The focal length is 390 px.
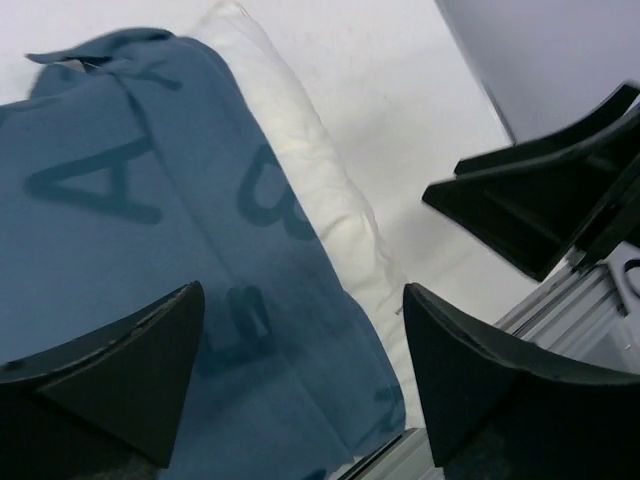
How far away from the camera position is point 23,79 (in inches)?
15.30

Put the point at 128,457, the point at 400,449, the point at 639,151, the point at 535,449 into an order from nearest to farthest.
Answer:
the point at 535,449 → the point at 128,457 → the point at 639,151 → the point at 400,449

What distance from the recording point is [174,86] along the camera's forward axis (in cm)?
23.5

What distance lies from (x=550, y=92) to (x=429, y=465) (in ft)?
1.86

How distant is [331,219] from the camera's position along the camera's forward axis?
10.29 inches

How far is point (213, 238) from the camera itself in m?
0.22

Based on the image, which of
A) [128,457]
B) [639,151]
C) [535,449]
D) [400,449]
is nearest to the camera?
[535,449]

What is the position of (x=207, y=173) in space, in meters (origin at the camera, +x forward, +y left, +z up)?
(0.230, 0.065, 0.041)

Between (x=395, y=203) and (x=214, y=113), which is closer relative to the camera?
(x=214, y=113)

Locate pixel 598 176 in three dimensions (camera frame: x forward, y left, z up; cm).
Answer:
(18.9, -13.6, 3.3)

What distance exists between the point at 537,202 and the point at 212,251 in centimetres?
17.9

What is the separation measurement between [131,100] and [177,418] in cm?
18.7

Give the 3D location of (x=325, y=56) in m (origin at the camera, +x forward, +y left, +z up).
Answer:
(0.534, -0.010, 0.256)

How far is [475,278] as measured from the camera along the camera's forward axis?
561 mm

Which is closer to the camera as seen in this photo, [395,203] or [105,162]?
[105,162]

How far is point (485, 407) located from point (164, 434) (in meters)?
0.09

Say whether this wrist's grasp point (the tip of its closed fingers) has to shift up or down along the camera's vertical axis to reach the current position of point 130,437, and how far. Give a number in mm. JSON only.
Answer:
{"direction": "down", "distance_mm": 28}

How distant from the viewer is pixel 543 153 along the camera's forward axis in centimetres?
27.2

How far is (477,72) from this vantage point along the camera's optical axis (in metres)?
0.64

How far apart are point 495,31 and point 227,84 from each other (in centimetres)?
56.7

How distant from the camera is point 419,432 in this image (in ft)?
1.61

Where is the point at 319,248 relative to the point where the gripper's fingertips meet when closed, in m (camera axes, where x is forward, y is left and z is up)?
(0.100, -0.006, 0.015)

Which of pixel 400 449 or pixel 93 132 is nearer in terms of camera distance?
pixel 93 132

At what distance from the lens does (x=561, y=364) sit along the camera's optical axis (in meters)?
0.07

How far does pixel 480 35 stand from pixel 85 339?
745mm

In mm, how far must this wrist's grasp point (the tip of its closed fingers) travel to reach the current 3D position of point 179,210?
107

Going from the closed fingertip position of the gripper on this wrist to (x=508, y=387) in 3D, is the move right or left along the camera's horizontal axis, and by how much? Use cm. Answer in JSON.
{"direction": "right", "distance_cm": 3.8}
